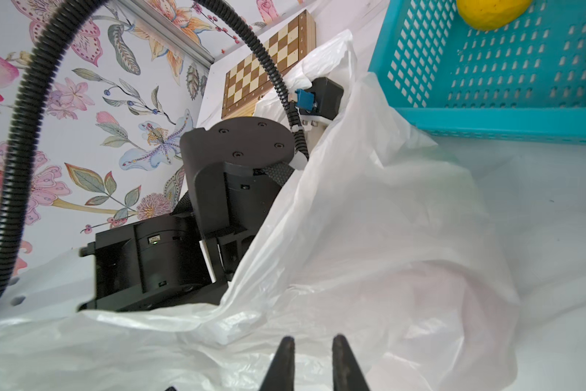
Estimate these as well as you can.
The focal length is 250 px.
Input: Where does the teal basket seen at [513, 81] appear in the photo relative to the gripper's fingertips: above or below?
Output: Above.
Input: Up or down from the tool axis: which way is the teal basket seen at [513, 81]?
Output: Up.
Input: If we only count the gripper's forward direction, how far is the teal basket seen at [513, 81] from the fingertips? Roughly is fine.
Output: Roughly 22 centimetres.
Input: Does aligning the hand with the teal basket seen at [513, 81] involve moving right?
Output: yep
